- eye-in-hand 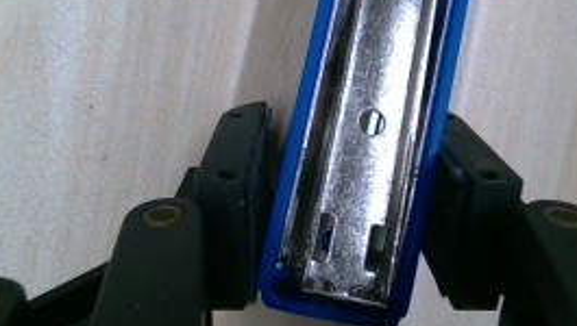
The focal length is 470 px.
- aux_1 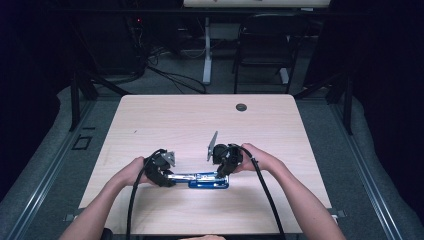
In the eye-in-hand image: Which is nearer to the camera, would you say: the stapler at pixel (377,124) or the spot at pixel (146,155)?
the stapler at pixel (377,124)

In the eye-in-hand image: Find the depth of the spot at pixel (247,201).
8 cm

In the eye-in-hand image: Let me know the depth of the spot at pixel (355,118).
8 cm

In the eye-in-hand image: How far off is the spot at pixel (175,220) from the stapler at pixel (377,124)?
4 cm

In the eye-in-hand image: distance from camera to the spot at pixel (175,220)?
7 cm

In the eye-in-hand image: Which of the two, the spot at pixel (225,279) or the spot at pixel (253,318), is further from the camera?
the spot at pixel (253,318)

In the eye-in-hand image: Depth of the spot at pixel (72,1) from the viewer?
11 cm

